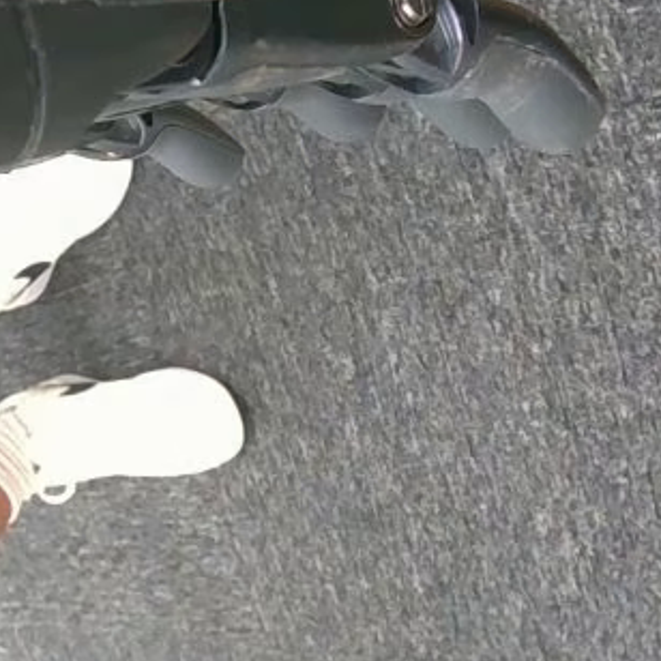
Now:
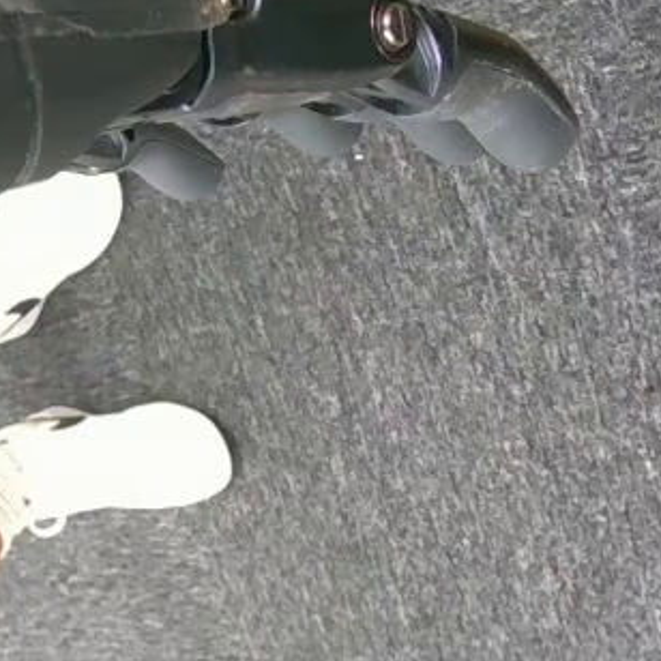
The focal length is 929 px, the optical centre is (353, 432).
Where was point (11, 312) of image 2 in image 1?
[21, 276]
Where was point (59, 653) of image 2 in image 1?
[69, 627]
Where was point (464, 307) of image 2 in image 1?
[482, 264]
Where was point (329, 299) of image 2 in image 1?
[344, 258]
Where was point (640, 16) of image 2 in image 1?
out of view
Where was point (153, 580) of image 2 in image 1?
[164, 551]
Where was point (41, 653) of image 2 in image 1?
[52, 627]
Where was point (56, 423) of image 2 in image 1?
[66, 390]
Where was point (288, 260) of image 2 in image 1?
[302, 218]
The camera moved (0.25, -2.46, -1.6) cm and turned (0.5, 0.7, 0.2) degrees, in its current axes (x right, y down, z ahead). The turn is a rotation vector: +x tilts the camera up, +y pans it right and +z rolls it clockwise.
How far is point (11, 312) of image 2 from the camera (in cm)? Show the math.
In image 1: (21, 276)
Lens distortion: small
Corrected for the turn = (21, 276) rotated by (-0.5, -0.7, -0.2) degrees = (8, 285)
Disparity in y = 285 - 312 = -27 px
Pixels from centre = 285 - 432 = -147 px
Depth = (focal length · move down - pixels from centre · move ahead) / disparity = (929 · (-2.46) - (-147) · (-1.6)) / (-27) = (-2285.34 - 235.2) / (-27) = -2520.54 / (-27) = 93.4 cm
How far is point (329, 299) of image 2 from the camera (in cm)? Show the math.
In image 1: (344, 258)
Lens distortion: small
Corrected for the turn = (344, 258) rotated by (-0.5, -0.7, -0.2) degrees = (332, 266)
Disparity in y = 266 - 299 = -33 px
Pixels from centre = 266 - 432 = -166 px
Depth = (focal length · move down - pixels from centre · move ahead) / disparity = (929 · (-2.46) - (-166) · (-1.6)) / (-33) = (-2285.34 - 265.6) / (-33) = -2550.94 / (-33) = 77.3 cm
